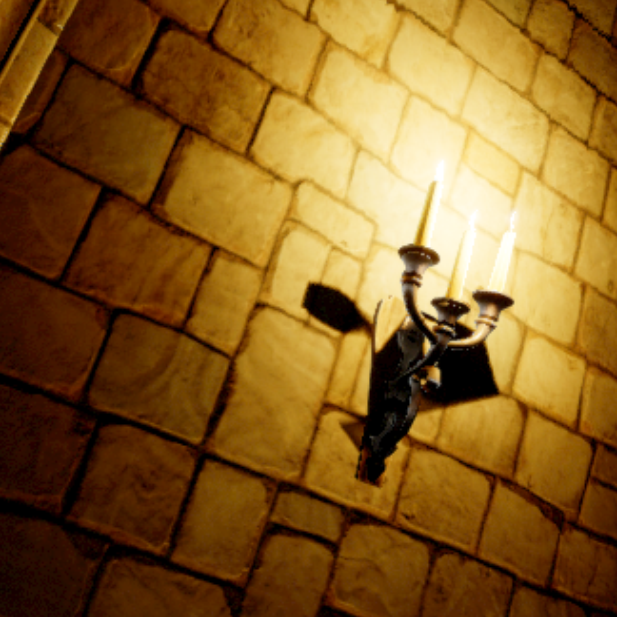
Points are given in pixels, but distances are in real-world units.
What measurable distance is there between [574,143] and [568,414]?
116 cm

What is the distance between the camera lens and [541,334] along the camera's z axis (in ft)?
8.36

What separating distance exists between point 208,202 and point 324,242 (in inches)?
16.9

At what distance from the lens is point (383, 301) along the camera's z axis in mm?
2142

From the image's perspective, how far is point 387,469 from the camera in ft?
6.75

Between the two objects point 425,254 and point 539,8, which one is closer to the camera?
point 425,254

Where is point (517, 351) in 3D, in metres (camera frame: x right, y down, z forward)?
(0.78, 0.17, 2.46)

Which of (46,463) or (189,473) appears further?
(189,473)

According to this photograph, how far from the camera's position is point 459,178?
2.43 metres

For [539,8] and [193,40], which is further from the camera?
[539,8]

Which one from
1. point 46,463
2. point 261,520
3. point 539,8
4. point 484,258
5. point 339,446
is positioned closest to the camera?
point 46,463

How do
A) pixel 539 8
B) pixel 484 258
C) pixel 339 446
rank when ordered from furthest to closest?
pixel 539 8 > pixel 484 258 > pixel 339 446

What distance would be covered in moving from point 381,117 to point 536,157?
78cm

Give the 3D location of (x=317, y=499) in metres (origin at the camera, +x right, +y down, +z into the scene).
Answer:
(0.02, 0.60, 1.93)

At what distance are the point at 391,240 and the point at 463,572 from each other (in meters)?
1.18

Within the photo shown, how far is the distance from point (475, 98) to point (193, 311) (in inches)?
58.9

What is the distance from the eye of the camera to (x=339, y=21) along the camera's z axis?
2235 millimetres

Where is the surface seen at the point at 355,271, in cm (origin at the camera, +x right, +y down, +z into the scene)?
(15, -13, 212)

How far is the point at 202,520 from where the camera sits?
5.67ft

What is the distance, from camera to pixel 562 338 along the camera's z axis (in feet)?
8.56

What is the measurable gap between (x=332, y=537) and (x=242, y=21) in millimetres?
1696

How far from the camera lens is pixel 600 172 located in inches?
113

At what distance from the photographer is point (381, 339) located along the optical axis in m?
2.12
